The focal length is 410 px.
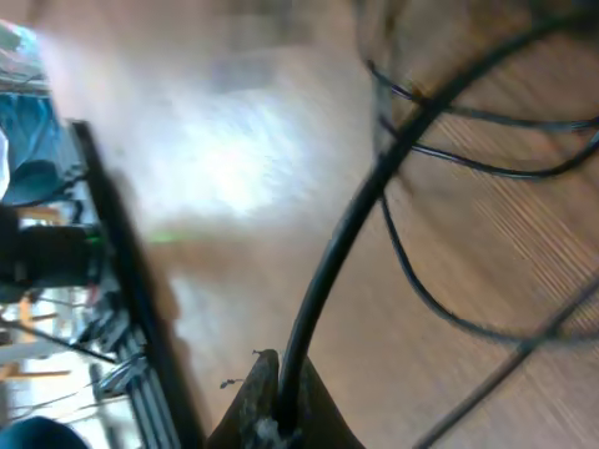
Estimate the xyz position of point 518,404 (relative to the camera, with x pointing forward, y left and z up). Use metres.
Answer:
(0.184, -0.099, -0.081)

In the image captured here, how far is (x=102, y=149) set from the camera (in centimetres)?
47.7

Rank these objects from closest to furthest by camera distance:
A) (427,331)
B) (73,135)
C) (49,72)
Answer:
(427,331) < (73,135) < (49,72)

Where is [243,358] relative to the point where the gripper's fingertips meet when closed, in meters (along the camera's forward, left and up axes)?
(0.207, 0.039, -0.066)

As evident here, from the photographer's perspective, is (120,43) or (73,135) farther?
(73,135)

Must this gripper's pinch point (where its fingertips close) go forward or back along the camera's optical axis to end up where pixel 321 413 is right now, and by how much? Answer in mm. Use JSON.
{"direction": "back", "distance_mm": 30}

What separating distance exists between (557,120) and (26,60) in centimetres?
277.0

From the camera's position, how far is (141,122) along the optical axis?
0.418m

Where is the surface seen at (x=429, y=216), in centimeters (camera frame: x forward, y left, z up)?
(21.5, -6.8, 0.4)

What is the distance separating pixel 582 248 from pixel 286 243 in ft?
0.549

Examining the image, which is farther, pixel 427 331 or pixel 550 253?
pixel 427 331

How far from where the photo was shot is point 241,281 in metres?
0.308

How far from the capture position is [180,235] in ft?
1.191

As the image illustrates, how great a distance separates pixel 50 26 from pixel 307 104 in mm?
582

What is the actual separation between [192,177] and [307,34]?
15.6cm

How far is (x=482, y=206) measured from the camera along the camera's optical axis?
0.198 meters

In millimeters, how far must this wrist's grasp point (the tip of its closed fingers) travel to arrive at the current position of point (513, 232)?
142

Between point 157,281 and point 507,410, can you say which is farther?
point 157,281

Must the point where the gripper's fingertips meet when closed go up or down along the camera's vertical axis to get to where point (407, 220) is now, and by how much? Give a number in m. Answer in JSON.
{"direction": "up", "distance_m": 0.037}

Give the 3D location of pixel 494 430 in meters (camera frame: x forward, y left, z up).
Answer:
(0.190, -0.091, -0.096)

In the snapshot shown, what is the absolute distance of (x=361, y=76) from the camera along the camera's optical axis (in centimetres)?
24.6

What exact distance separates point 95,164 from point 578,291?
48.1cm

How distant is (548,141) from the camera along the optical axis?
0.594 feet

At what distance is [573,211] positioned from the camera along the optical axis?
6.84 inches

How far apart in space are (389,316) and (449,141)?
99 millimetres

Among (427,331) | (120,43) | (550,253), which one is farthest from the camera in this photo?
(120,43)

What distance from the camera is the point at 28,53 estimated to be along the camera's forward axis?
2.195m
